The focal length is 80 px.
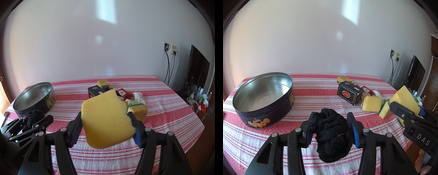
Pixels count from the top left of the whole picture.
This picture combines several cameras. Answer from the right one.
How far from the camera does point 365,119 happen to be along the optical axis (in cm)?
24.2

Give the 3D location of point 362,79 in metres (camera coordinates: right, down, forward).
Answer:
(0.206, -0.086, 0.502)

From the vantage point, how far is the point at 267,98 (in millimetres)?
259

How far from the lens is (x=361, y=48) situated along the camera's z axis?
47.7 cm

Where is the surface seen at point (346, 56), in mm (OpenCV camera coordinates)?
(102, -235, 494)

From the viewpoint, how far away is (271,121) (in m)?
0.171

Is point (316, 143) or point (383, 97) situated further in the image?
point (383, 97)

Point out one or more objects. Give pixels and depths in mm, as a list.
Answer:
- striped cloth (317,94): 322 mm

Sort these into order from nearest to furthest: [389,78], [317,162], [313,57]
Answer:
[317,162], [313,57], [389,78]

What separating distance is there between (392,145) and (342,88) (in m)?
0.267

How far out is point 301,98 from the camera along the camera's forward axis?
0.940 ft

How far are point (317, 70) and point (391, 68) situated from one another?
2.327ft

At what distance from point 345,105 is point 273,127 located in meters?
0.242

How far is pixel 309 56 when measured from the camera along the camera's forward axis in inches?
17.43

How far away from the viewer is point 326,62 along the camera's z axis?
0.490 metres

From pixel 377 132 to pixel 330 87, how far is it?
265mm

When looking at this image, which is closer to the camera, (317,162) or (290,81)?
(317,162)

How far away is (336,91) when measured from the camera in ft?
1.161
